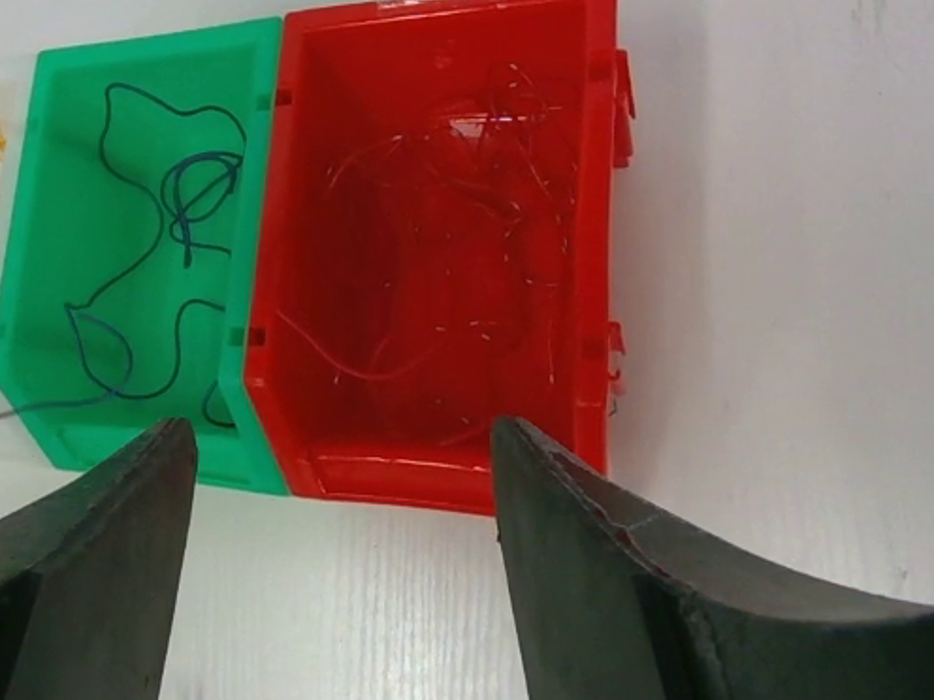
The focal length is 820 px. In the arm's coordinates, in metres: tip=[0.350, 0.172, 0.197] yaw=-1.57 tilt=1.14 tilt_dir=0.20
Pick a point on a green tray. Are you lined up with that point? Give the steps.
Green tray: pixel (170, 91)
Where the gripper would land if lowered straight down: (531, 476)
Gap right in the picture ≈ -0.134 m
Gap up in the picture ≈ 0.161 m
Picture right, in the arm's axes = (cos(yaw), sin(yaw)) = (cos(-1.57), sin(-1.57)) = (0.001, -1.000)
Picture up, in the arm's axes = (-sin(yaw), cos(yaw)) = (1.000, 0.001)
Move = gap right × picture right + gap up × picture up = -0.134 × (0.001, -1.000) + 0.161 × (1.000, 0.001) = (0.161, 0.134) m
New position = tip + move = (0.350, 0.172) + (0.161, 0.134) = (0.511, 0.306) m
Length of the move = √(0.161² + 0.134²) = 0.209 m
Lined up (within 0.02 m)? 0.209 ≥ 0.02, so no
